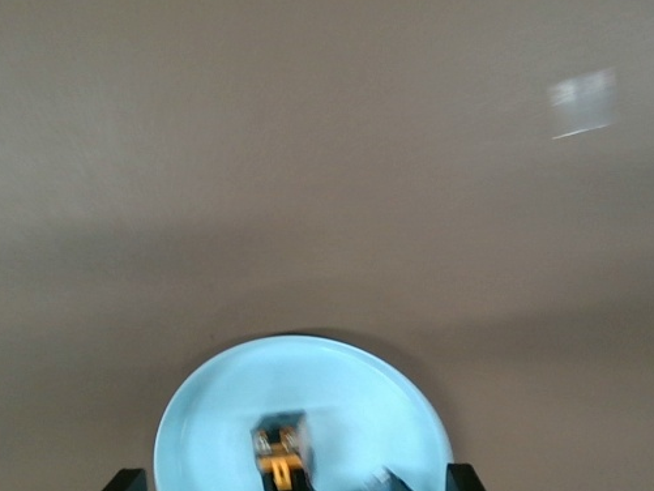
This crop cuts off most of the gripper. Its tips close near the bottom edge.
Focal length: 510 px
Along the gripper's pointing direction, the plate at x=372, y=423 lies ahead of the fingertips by 15.2 centimeters.
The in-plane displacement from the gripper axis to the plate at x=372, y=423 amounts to 3.6 centimeters right and 3.8 centimeters down.
